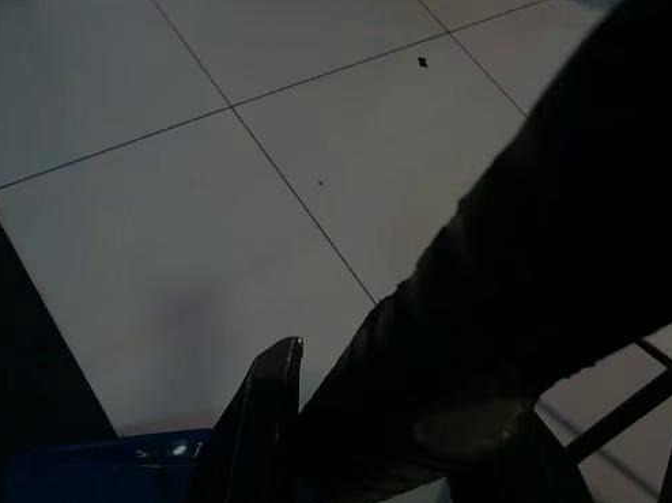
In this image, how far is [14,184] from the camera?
2.687ft

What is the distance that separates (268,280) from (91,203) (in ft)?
0.97

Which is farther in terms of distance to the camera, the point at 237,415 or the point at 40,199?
the point at 40,199

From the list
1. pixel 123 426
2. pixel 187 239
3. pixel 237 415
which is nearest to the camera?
pixel 237 415

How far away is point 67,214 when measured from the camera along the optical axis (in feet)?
2.68

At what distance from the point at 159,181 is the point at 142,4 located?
39.8 cm

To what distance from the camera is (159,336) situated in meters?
0.77

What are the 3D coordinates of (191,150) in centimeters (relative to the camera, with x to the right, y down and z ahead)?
(-24.2, -16.7, 91.2)

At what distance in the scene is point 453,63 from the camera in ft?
3.78

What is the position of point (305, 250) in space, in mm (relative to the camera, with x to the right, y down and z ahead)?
(-50, 1, 875)

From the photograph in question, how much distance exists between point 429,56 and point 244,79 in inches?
15.51

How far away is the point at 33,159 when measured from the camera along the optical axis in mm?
842

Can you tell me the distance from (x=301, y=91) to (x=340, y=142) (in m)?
0.13

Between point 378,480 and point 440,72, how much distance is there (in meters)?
1.14

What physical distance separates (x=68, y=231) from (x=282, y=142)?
375 mm

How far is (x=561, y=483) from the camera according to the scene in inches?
2.83

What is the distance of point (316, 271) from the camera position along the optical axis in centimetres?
86.4

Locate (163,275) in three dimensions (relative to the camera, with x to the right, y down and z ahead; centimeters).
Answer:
(-25.6, 3.6, 81.0)

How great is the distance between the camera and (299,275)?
2.807 feet

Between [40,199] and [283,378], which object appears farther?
[40,199]

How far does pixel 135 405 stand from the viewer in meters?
0.72

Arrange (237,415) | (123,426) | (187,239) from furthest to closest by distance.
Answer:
(187,239) > (123,426) > (237,415)
